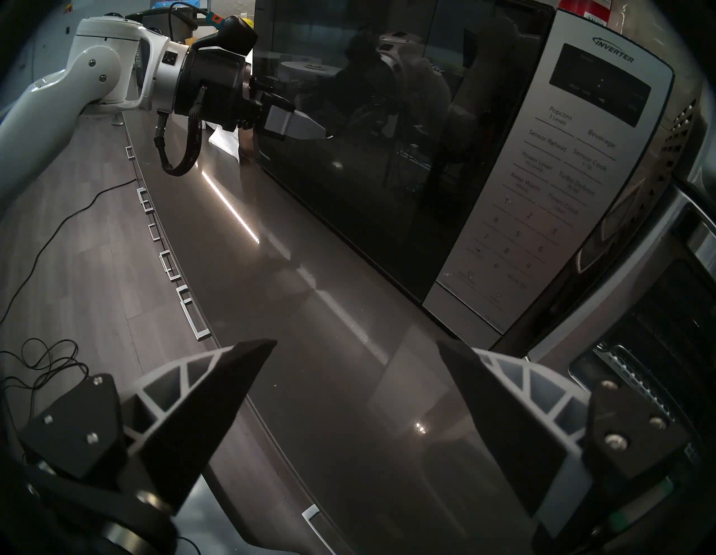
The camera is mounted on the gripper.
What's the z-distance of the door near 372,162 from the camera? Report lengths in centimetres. About 29.4 cm
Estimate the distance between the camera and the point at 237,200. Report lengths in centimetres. About 43.2 cm
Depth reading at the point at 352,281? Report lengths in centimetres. About 34.4 cm
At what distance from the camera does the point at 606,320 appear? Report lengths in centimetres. About 17.2 cm
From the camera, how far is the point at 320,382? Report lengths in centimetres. About 24.6 cm
